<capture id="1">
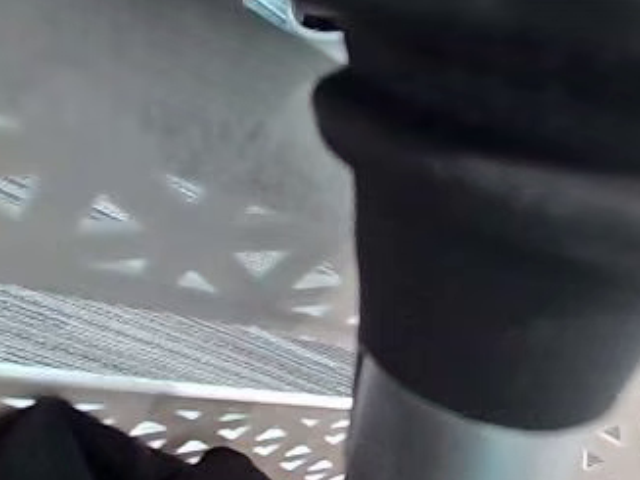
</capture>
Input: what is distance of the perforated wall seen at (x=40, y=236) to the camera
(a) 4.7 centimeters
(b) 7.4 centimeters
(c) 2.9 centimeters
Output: (b)
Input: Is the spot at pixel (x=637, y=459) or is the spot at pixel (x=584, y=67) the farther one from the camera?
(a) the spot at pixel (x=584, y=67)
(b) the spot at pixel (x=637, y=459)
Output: (b)
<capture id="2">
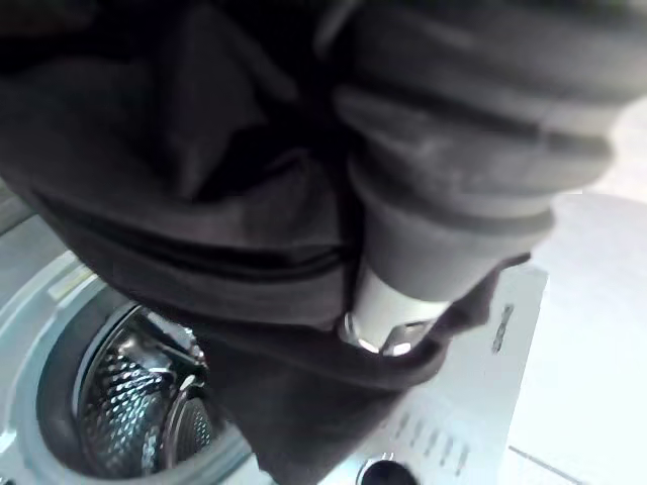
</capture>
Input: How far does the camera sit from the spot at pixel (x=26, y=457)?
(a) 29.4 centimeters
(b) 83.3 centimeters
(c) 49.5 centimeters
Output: (a)
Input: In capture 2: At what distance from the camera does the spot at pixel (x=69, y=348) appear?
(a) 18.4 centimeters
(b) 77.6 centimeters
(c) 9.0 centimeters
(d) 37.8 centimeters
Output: (d)
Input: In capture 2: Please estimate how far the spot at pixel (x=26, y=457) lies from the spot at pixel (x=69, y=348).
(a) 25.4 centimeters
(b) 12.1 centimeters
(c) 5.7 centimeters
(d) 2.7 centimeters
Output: (b)
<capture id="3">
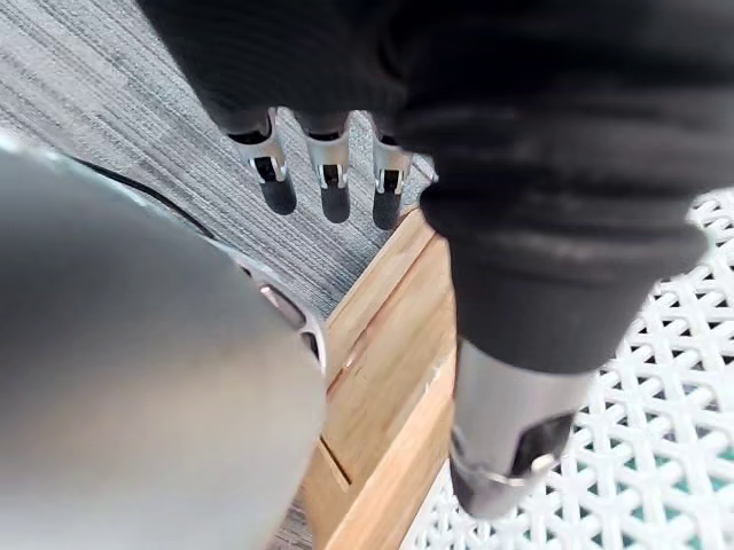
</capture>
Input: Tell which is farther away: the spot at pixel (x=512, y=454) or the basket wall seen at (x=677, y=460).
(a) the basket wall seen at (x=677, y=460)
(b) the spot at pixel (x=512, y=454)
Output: (a)
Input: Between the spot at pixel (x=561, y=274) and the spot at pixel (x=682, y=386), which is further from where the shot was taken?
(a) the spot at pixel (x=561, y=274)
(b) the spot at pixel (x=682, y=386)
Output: (b)
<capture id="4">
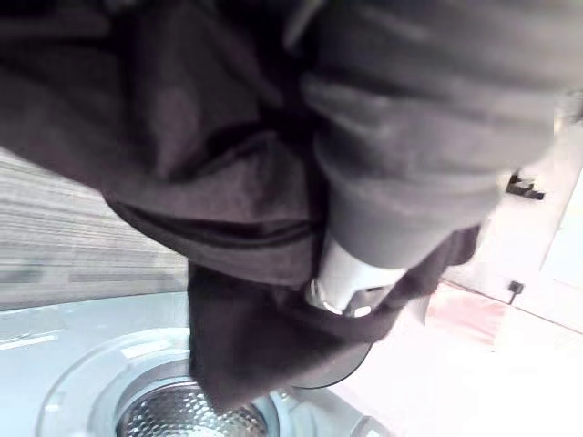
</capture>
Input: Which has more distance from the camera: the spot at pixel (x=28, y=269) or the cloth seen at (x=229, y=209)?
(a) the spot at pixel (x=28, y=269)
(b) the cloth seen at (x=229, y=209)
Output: (a)
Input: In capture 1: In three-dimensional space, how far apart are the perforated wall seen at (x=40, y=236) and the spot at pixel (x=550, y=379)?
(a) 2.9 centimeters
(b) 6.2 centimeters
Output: (b)
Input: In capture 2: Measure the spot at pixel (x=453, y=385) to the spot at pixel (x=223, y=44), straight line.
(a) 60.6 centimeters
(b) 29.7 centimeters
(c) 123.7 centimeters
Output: (b)
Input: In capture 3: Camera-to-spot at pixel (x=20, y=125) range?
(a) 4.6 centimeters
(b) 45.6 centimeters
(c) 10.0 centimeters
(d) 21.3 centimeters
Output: (b)
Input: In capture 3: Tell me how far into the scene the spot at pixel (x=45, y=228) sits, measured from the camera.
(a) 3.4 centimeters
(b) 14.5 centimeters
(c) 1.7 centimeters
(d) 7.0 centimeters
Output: (d)
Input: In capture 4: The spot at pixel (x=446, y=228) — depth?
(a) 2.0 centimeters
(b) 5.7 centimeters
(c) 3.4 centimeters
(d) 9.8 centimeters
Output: (b)
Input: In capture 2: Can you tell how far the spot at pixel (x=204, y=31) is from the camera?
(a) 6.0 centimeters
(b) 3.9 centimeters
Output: (a)
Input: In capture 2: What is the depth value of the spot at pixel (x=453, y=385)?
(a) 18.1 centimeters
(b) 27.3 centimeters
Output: (b)
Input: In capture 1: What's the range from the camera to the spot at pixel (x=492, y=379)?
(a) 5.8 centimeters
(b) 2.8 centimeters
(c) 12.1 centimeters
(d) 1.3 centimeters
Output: (a)
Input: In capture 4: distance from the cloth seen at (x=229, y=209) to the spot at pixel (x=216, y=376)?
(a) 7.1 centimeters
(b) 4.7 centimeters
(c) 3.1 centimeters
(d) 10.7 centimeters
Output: (a)
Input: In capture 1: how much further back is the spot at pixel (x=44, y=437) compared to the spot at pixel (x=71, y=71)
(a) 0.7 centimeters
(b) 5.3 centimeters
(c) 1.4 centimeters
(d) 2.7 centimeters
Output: (b)
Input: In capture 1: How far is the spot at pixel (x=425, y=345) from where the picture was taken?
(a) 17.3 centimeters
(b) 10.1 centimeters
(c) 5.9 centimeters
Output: (c)
